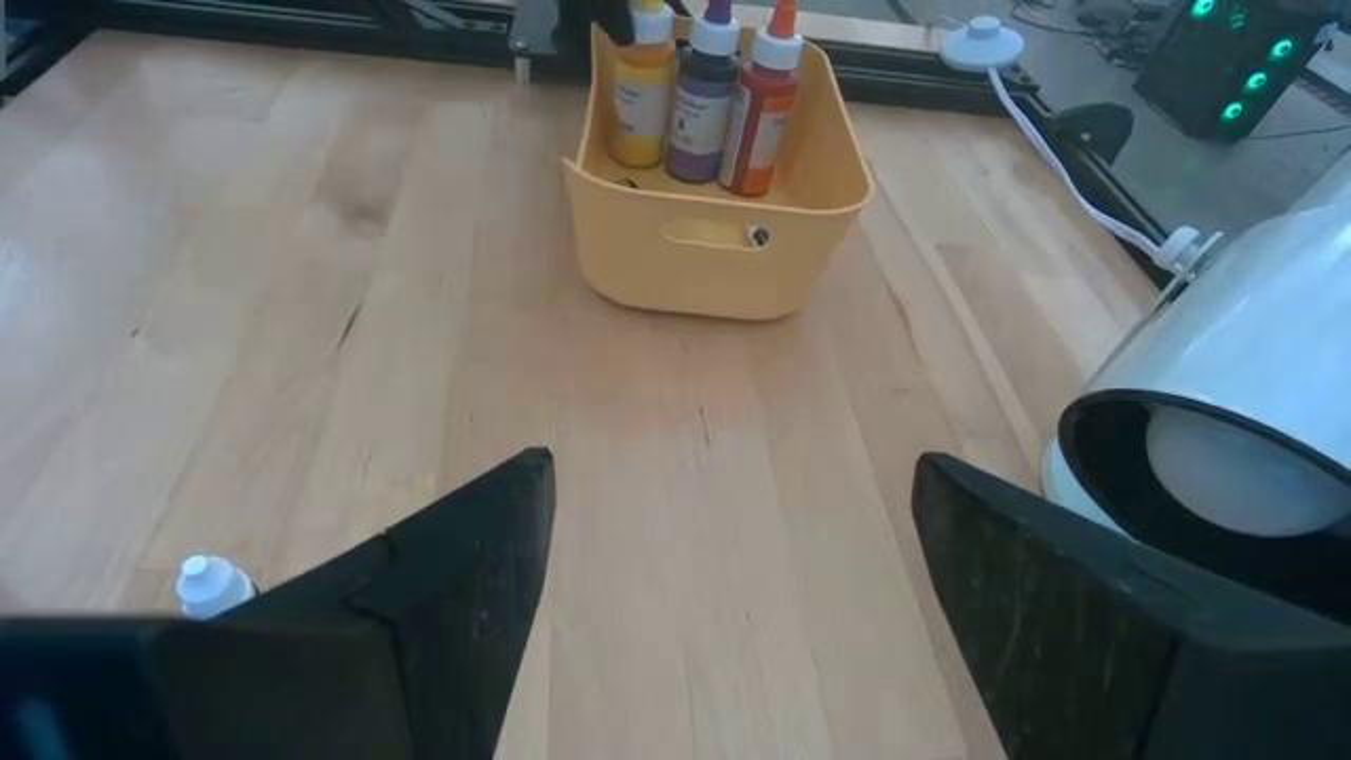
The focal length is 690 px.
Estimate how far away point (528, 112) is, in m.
0.467
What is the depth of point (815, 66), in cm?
39.3
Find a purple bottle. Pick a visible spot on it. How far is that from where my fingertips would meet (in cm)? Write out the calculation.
Where the fingertips would meet: pixel (739, 494), depth ~ 10.9 cm
Purple bottle: pixel (706, 85), depth ~ 37.8 cm
Forward = object depth - fingertip depth = 37.8 - 10.9 = 26.9 cm
Right of the fingertips ~ 0.8 cm
Down from the fingertips ~ -17.9 cm
Total distance = sqrt(forward**2 + right**2 + down**2) = sqrt(26.9**2 + 0.8**2 + (-17.9)**2) = 32.3 cm
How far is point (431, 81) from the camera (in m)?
0.477
